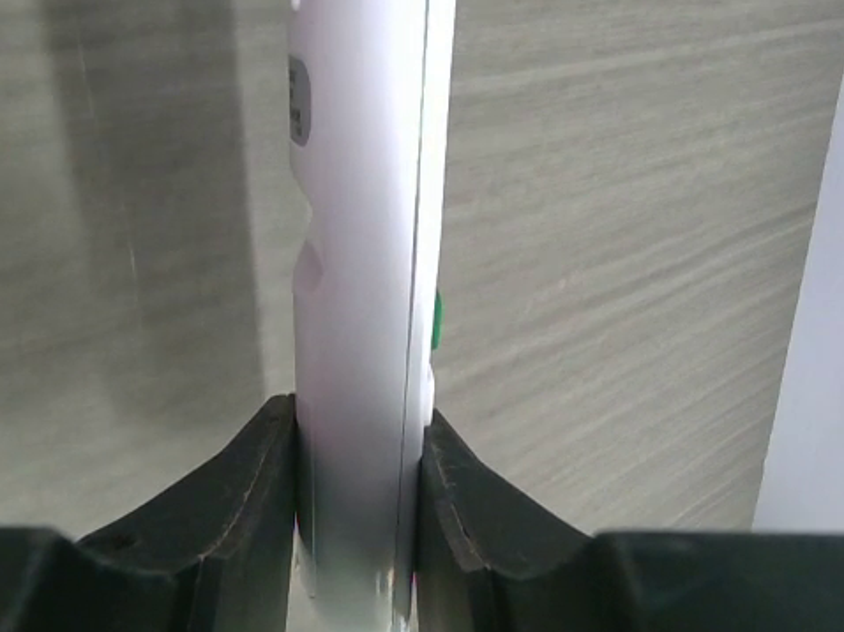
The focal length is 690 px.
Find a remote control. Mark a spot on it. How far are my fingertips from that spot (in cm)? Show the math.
Where the fingertips would meet: pixel (353, 418), depth ≈ 14.9 cm
Remote control: pixel (361, 265), depth ≈ 9.9 cm
Ahead = object depth - fingertip depth = 9.9 - 14.9 = -5.0 cm
Right of the fingertips ≈ 0.2 cm
Down from the fingertips ≈ -2.8 cm
Straight-line distance = √(ahead² + right² + down²) = √((-5.0)² + 0.2² + (-2.8)²) = 5.7 cm
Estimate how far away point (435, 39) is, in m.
0.09
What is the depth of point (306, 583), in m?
0.13
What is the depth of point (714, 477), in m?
0.37
